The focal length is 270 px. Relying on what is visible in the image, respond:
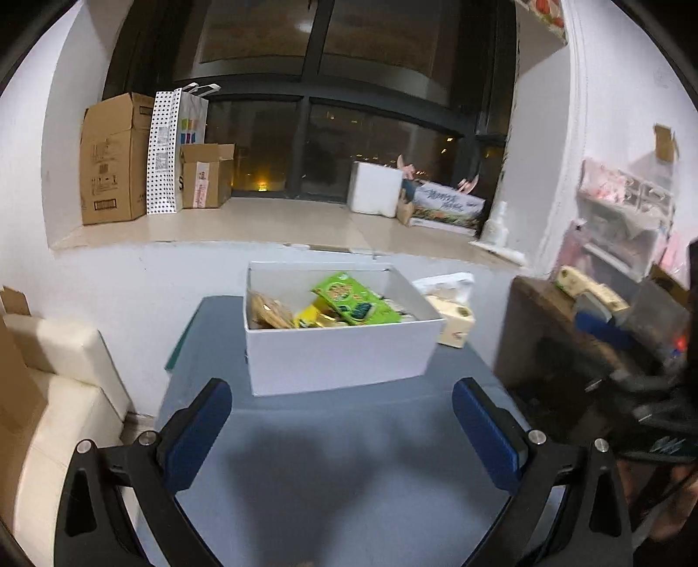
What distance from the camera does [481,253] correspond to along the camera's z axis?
0.757m

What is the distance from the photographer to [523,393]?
102.6 centimetres

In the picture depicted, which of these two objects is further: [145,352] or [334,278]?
[145,352]

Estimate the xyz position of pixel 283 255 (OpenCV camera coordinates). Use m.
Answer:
(-0.127, -0.097, 0.549)

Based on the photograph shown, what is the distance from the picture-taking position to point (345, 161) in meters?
0.976

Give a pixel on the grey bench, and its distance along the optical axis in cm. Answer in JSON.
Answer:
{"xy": [349, 458], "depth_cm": 29.4}

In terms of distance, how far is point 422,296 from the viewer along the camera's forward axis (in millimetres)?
444

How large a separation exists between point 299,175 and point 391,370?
85.4 centimetres

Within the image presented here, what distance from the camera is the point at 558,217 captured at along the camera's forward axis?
614mm

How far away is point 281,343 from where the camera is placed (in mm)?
314

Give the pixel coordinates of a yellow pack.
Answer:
(316,321)

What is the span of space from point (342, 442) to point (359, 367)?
0.111 meters

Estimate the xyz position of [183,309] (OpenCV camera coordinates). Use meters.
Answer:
(-0.387, 0.017, 0.562)

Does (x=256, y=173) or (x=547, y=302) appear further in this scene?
(x=256, y=173)

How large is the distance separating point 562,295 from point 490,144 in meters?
0.700

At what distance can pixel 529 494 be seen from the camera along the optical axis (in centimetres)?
4.3

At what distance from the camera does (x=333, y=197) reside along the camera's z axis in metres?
1.037

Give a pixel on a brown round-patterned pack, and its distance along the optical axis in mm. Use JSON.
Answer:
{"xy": [271, 311], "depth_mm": 370}

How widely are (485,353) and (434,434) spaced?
63.7cm

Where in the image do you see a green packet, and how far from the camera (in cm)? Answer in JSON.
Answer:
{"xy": [356, 299], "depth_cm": 44.6}

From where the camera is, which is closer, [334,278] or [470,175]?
[334,278]
